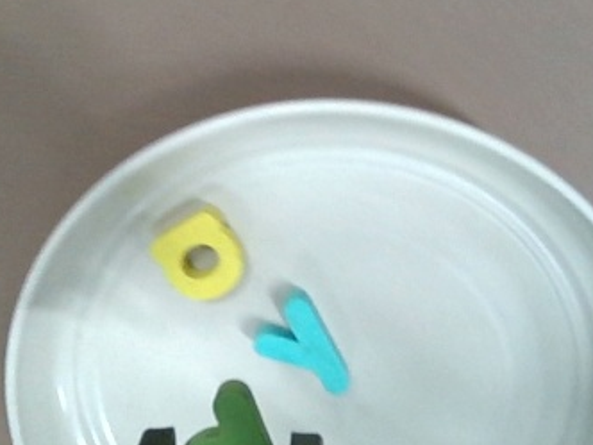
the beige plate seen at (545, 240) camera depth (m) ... 0.199
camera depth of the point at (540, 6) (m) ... 0.191
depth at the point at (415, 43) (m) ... 0.196
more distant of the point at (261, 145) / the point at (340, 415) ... point at (340, 415)
